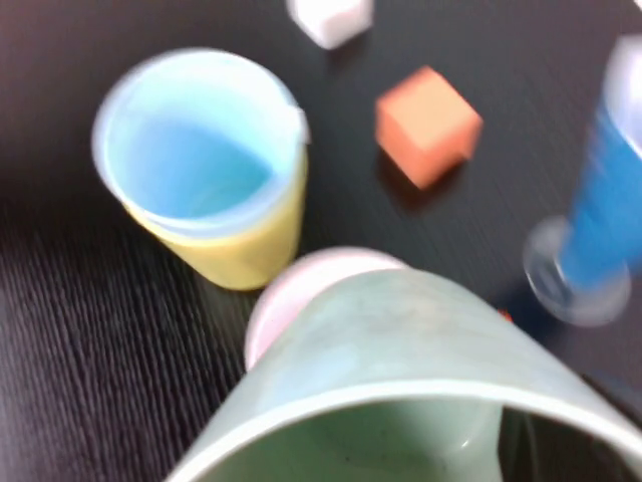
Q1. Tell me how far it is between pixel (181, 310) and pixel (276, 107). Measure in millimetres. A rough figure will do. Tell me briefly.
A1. Estimated: 138 mm.

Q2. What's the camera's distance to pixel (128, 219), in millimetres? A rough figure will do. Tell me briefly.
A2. Approximately 364 mm.

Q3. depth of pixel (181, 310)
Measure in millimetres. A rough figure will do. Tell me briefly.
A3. 340 mm, roughly.

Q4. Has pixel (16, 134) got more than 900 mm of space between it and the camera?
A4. no

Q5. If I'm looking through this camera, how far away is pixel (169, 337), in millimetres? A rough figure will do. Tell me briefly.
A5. That's 333 mm.

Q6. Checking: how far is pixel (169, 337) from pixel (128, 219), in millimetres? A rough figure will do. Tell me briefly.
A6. About 80 mm.

